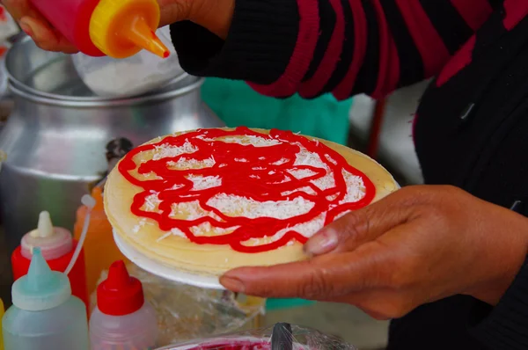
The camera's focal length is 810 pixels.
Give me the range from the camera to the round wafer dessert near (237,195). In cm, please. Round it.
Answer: About 57 cm.
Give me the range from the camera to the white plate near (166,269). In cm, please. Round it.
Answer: About 53 cm.
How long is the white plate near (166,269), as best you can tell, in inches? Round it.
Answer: Estimated 7 in.
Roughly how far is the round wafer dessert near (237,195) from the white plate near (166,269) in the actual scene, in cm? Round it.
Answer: Approximately 8 cm.
